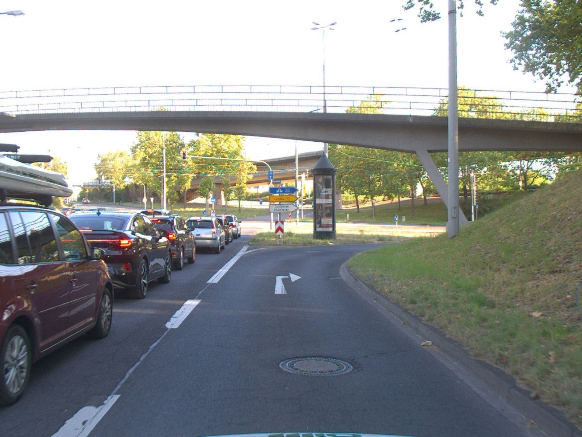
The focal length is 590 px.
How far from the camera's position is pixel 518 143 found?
89.1 feet

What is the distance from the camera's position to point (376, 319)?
28.6 ft

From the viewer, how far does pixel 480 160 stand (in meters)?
77.5

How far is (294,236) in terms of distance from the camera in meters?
39.1

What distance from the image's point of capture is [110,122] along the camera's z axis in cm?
3213

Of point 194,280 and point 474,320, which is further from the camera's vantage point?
point 194,280

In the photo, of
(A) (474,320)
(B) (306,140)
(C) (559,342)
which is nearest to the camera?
(C) (559,342)

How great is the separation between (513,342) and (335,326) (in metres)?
2.62

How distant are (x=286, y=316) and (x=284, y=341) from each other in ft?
5.61

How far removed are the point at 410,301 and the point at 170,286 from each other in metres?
5.39

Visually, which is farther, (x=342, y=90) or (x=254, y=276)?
(x=342, y=90)

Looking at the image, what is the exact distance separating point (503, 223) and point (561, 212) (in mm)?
2397

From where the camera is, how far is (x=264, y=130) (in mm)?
30017

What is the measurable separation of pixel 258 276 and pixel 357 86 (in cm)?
1534

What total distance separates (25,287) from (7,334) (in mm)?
459

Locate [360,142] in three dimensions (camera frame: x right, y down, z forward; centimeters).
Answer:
(341, -356, 2889)

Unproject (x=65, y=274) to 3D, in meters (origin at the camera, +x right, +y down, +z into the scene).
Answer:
(-2.23, 0.53, 5.77)

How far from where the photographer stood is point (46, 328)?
5.46 metres

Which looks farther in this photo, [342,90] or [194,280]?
[342,90]

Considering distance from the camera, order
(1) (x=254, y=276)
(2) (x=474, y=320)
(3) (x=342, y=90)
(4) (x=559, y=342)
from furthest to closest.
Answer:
(3) (x=342, y=90) > (1) (x=254, y=276) > (2) (x=474, y=320) > (4) (x=559, y=342)

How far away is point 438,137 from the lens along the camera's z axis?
28.0m

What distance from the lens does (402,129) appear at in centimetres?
2842

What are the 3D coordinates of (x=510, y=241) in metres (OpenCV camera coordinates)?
(5.18, 0.52, 13.94)
